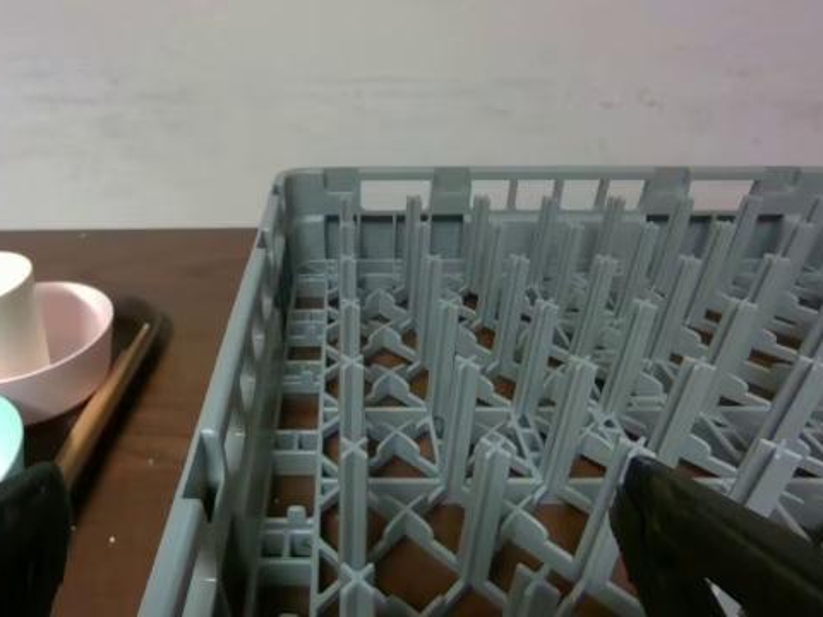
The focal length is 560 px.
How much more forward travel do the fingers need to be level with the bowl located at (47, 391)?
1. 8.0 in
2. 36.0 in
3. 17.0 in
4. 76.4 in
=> 1. 8.0 in
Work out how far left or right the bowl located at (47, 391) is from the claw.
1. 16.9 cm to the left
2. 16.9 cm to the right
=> 1. 16.9 cm to the left
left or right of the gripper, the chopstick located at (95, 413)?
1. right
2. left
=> 2. left
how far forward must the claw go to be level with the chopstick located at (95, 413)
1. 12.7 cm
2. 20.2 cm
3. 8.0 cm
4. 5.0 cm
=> 2. 20.2 cm
